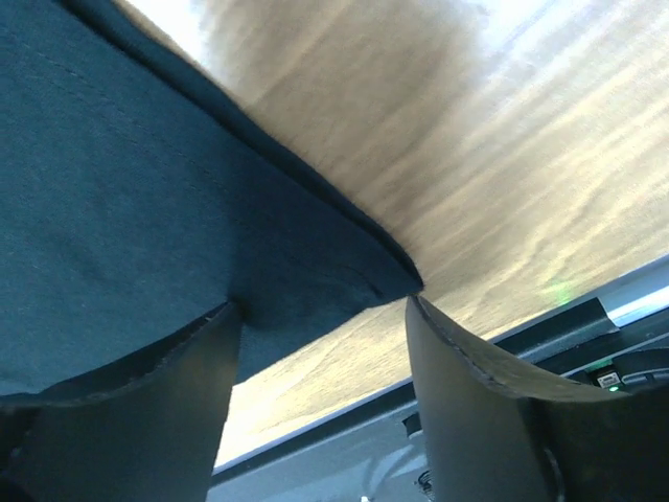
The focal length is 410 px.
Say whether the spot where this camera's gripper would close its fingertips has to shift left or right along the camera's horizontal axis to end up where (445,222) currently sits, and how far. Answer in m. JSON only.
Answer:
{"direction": "right", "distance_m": 0.038}

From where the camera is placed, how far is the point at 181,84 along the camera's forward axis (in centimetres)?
9.5

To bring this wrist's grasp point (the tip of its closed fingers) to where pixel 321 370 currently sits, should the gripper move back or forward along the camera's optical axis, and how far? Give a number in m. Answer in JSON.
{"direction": "forward", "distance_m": 0.028}

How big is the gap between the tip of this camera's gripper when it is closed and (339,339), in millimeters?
20

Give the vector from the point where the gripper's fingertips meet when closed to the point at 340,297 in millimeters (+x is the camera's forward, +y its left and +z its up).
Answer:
(-3, -6, 4)

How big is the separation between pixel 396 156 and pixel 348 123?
16 mm

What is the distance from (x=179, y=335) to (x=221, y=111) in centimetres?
5.7

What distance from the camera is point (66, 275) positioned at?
13.7cm

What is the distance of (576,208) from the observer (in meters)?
0.122

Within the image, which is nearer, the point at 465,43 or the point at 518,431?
the point at 518,431

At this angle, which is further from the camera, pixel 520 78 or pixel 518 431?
pixel 520 78

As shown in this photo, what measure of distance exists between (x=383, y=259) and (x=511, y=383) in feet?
0.216

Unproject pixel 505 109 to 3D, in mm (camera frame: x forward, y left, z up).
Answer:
(101, -41, 36)

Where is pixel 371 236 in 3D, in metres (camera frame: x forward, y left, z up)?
(0.126, -0.011, 0.005)

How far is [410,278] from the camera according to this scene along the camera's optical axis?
0.139 metres

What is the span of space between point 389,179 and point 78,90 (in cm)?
7.9

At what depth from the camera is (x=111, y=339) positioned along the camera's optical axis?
16.1cm

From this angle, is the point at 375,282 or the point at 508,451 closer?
the point at 508,451

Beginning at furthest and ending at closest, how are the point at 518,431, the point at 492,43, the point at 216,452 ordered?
the point at 216,452 > the point at 492,43 > the point at 518,431

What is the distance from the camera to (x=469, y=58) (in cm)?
9.3

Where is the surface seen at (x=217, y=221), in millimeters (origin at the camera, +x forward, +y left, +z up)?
(122, 35, 10)

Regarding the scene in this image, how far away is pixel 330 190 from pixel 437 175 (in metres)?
0.030

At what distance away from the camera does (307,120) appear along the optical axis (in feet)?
0.334

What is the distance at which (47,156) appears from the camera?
10.7 centimetres

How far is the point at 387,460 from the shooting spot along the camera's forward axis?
0.805 feet

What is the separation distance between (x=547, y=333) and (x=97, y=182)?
17.1 cm

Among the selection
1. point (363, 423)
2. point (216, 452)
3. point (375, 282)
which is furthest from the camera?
point (363, 423)
